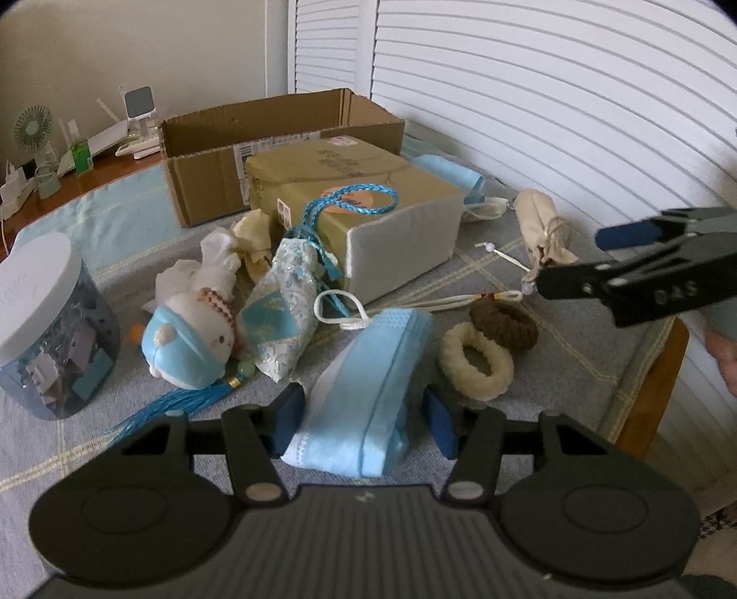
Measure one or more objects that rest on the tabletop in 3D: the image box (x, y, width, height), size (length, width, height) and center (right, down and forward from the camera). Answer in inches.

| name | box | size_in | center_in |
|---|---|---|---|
| plush doll | [142, 288, 94, 101] | [1.9, 1.3, 1.8] | [-3.3, 1.0, 6.0] |
| brown hair tie | [470, 298, 69, 54] | [1.6, 1.1, 1.1] | [3.0, 0.7, 7.2] |

